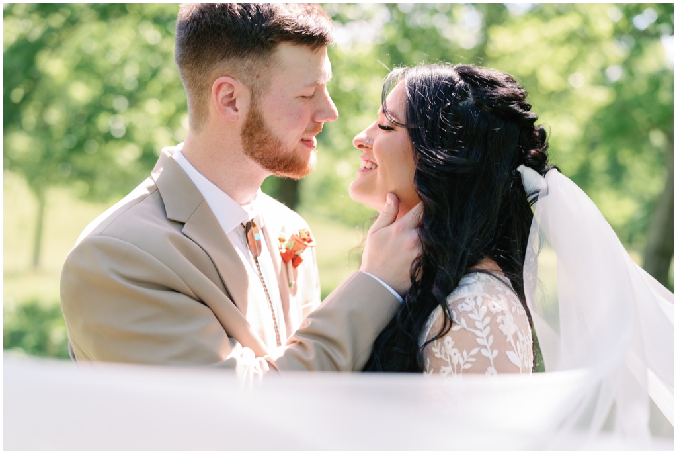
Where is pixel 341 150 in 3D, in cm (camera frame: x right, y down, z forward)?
(5, -127, 930)

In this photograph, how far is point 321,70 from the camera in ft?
10.4

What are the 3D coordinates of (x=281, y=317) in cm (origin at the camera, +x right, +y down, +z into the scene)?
(-31, 49, 302)

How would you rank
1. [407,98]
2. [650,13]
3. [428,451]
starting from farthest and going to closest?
[650,13] > [407,98] > [428,451]

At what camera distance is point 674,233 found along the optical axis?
7543 millimetres

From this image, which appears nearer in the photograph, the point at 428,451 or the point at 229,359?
the point at 428,451

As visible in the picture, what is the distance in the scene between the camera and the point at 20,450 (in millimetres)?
1513

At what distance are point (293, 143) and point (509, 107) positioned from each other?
1.18 metres

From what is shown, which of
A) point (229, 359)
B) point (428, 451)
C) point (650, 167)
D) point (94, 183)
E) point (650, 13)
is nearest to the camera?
point (428, 451)

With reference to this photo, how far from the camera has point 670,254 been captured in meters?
7.95

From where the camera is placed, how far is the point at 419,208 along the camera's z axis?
270 centimetres

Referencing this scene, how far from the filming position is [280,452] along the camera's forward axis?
1.57 metres

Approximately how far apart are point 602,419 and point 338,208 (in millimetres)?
9521

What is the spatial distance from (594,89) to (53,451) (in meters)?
9.25

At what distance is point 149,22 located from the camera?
7.60 metres

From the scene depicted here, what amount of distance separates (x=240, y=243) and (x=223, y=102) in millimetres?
765

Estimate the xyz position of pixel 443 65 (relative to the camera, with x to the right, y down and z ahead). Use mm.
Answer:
(533, -814, 2836)

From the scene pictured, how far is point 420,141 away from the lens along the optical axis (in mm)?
2668

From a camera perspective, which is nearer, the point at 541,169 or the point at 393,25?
the point at 541,169

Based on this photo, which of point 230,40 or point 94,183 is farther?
point 94,183

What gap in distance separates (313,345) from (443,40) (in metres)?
7.48

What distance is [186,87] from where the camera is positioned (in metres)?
3.20

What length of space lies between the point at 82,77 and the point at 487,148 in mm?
7107
